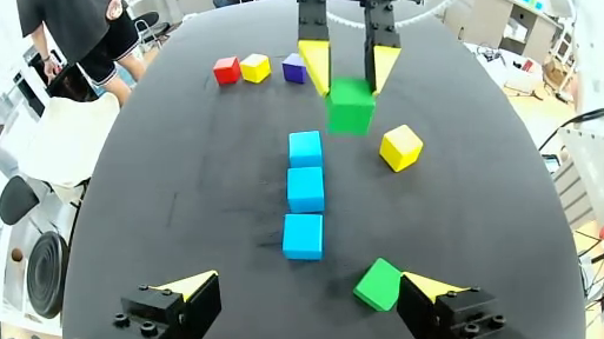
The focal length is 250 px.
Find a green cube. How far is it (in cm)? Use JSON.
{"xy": [376, 288], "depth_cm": 16.4}
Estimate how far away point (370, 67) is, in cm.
16.0
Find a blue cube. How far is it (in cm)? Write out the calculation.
Pixel: (303, 230)
Edges: (284, 237), (322, 237)
Apparent span = 322 - 284 = 38 px
Actual span ≈ 2.9 cm
Depth = focal length × actual span / apparent span = 250 × 2.9 / 38 = 19.1 cm
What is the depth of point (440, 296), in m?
0.072
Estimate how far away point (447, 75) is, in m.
0.330
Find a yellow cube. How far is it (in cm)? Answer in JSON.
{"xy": [403, 145], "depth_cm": 22.4}
